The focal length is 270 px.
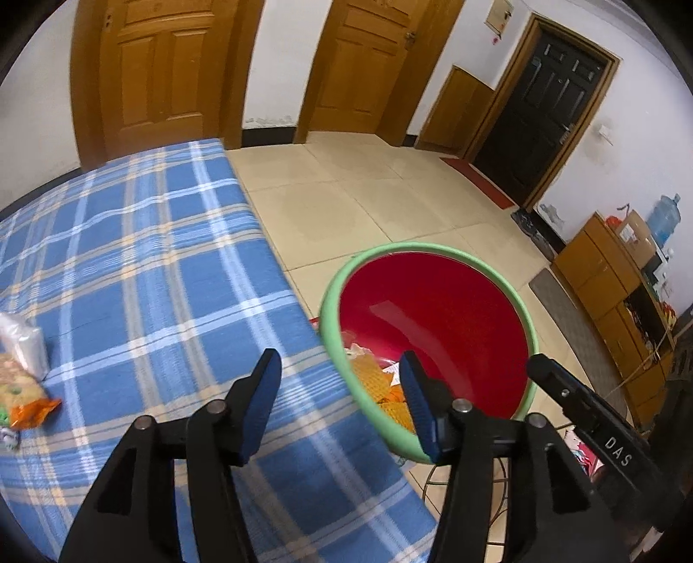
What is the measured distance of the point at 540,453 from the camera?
0.048 m

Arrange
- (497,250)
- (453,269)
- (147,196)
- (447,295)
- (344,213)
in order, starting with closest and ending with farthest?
(147,196) < (453,269) < (447,295) < (344,213) < (497,250)

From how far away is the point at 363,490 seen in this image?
12.0 cm

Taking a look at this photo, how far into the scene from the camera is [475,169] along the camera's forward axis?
2.314m

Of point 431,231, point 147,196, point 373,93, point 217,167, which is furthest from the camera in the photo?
point 373,93

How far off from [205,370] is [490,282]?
0.312 m

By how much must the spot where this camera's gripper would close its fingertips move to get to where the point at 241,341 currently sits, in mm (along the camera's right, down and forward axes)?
(-63, -1, 25)

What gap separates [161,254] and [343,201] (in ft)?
3.800

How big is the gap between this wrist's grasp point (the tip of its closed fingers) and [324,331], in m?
0.069

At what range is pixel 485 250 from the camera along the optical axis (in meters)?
1.364

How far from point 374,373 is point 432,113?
88.41 inches

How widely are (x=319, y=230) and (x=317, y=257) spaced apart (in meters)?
0.150

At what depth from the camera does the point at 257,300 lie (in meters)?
0.175

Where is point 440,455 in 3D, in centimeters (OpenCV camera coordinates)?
(2.8, 4.9, 6.3)

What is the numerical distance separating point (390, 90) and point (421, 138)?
53.0 centimetres

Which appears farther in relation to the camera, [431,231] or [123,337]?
[431,231]

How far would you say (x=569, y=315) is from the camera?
1269mm

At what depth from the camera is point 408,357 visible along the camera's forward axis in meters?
0.108

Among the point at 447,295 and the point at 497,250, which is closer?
the point at 447,295

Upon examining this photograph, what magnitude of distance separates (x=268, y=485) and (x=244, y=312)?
0.110 m

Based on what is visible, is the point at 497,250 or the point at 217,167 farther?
the point at 497,250

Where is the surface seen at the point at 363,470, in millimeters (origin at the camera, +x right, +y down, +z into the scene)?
(12, 107, 128)

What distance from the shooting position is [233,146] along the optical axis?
1303 mm

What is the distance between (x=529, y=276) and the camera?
1365 mm

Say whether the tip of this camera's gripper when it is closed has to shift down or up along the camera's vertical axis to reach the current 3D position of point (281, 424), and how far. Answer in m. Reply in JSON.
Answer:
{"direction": "down", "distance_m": 0.043}

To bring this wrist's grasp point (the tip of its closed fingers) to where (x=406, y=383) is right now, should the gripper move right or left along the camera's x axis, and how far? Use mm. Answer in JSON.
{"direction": "right", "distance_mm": 27}

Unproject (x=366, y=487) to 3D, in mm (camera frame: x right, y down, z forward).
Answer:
(13, 116, 121)
